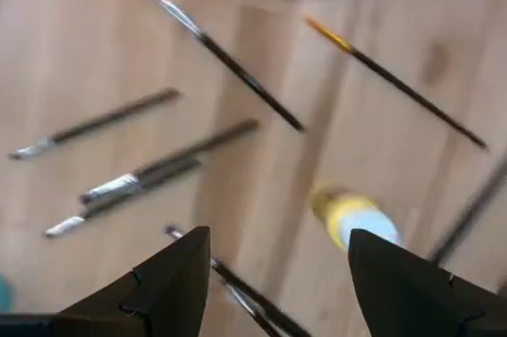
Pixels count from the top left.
If a hook dragged the white-capped yellow bottle at (346, 211) horizontally until it lined up with the picture's centre, would it move left or right?
Options: left | right
Answer: left
Which edge of the photo, left or right, is the white-capped yellow bottle at (346, 211) nearer to?
Options: left | right
Answer: right
